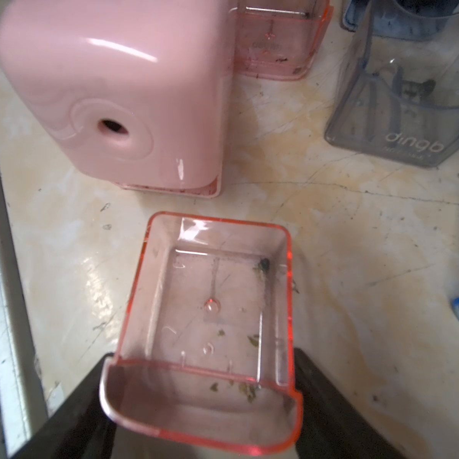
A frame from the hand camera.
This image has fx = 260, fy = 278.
Operator: From the jaws, how far left or right is the plastic-lined grey bin located at <425, 87>?
Robot: Right by 12.5 centimeters
Operator: What is the vertical displacement of the plastic-lined grey bin located at <425, 87> from the gripper axis in the gripper frame?
Robot: Up by 8.9 centimeters
